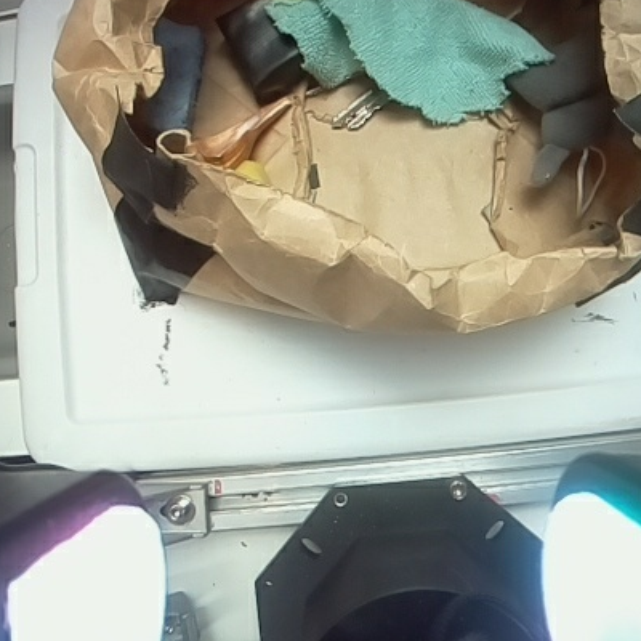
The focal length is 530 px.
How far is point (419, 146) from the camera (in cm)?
30.2
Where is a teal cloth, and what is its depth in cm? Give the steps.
Pixel: (436, 52)
Endpoints: (269, 2), (503, 79)
Apparent span = √((503 - 269)² + (79 - 2)²) = 246 px
Actual span ≈ 13.2 cm
Distance = focal length · actual span / apparent span = 530 · 13.2 / 246 = 28.4 cm
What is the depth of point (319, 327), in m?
0.294
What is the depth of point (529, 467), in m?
0.290
